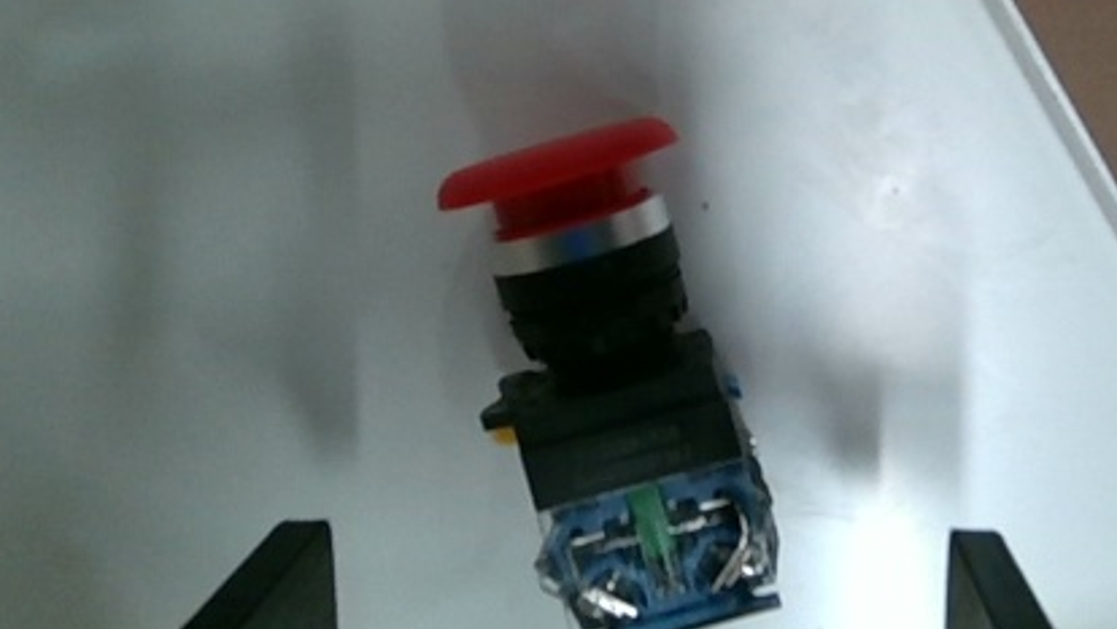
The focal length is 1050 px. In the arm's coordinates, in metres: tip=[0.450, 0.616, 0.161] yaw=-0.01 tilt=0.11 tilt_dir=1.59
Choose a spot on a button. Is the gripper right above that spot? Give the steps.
Button: at (616, 384)
Where the gripper would land: (650, 554)
Gap right in the image ~ -0.004 m
Gap up in the image ~ 0.028 m
Image right, in the arm's axes = (cos(yaw), sin(yaw)) = (cos(-0.01), sin(-0.01)) = (1.000, -0.010)
Image up, in the arm's axes = (-sin(yaw), cos(yaw)) = (0.010, 1.000)
Move = gap right * image right + gap up * image up = -0.004 * (1.000, -0.010) + 0.028 * (0.010, 1.000) = (-0.004, 0.028) m
New position = tip + move = (0.450, 0.616) + (-0.004, 0.028) = (0.446, 0.644) m
Length of the move = sqrt((-0.004)**2 + 0.028**2) = 0.028 m
Lined up (within 0.02 m)? 0.028 >= 0.02, so no
